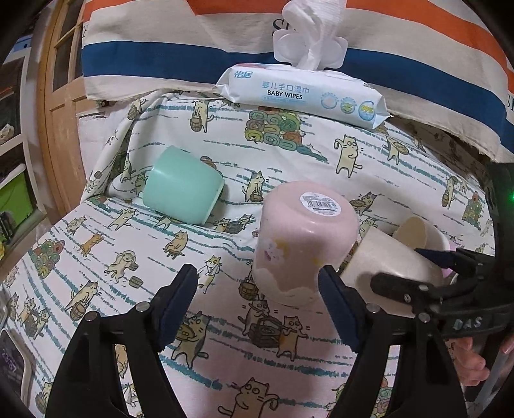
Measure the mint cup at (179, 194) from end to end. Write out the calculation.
Actual size ≈ 8.6 cm
Opposite edges: (169, 217), (196, 157)
Size in the image = sqrt((196 - 169)^2 + (217 - 157)^2) = 66 px
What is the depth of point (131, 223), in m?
0.230
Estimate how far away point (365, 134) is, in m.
0.205
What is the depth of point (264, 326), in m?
0.149
